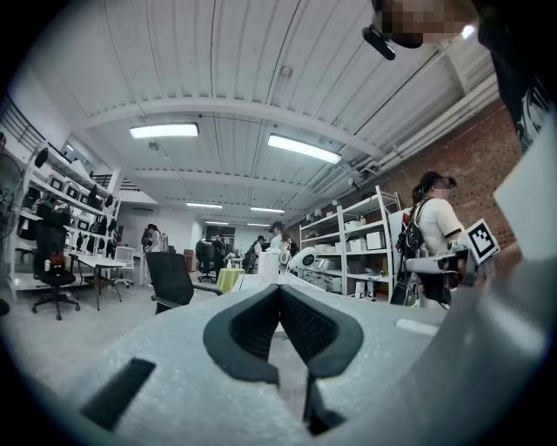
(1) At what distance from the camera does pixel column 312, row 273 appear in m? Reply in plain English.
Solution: Estimated at 3.65 m.
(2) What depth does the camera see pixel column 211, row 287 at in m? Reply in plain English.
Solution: 3.45 m.
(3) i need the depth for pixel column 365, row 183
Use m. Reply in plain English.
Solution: Approximately 2.75 m.
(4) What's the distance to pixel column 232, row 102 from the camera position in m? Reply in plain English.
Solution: That's 1.34 m.
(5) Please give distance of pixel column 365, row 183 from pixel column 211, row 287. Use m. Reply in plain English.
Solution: Close to 5.05 m.
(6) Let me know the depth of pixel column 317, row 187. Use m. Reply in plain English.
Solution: Looks like 3.34 m.
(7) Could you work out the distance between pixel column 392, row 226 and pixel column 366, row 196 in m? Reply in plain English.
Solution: Somewhere around 0.77 m.
